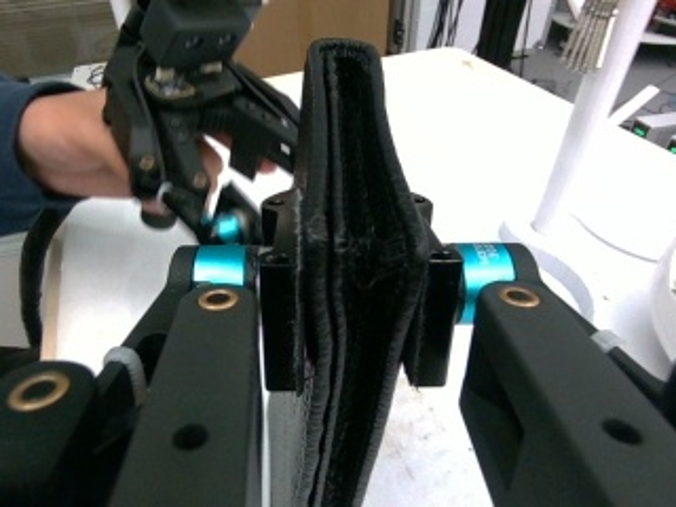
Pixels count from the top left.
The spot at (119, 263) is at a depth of 33.6 cm.
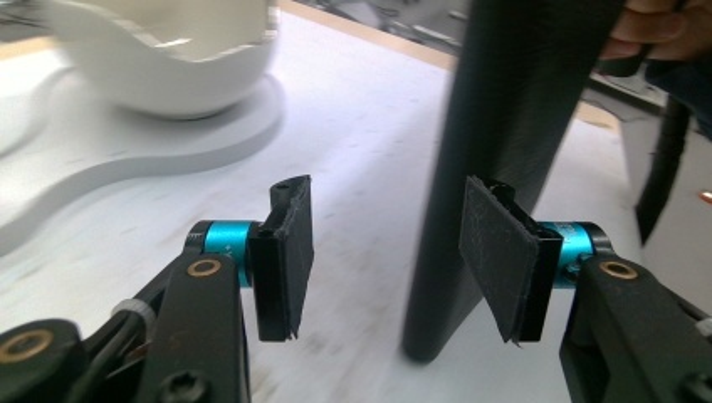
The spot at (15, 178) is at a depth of 19.4 cm.
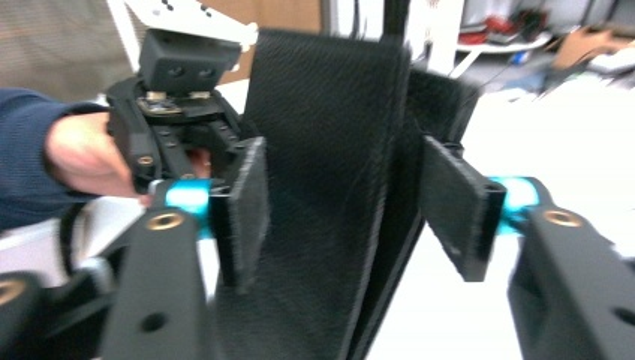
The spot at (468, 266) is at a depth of 8.2 cm.
